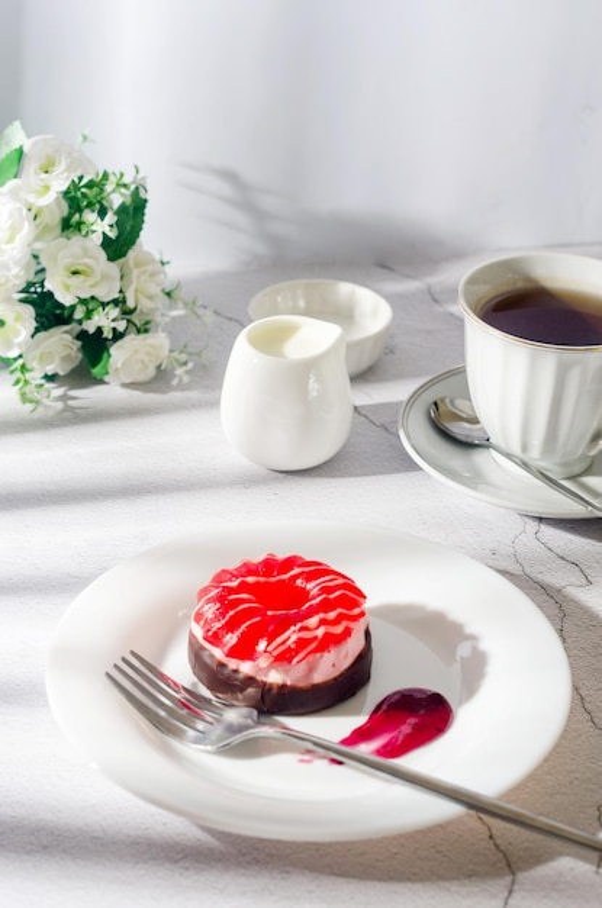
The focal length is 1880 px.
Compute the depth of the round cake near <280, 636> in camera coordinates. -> 29 inches
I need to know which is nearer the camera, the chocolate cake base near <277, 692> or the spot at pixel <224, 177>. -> the chocolate cake base near <277, 692>
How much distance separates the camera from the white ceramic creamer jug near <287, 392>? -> 36 inches
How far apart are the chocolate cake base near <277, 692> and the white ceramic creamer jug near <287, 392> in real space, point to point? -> 8 inches
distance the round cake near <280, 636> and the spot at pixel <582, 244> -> 23 inches
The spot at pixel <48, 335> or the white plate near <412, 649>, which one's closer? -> the white plate near <412, 649>
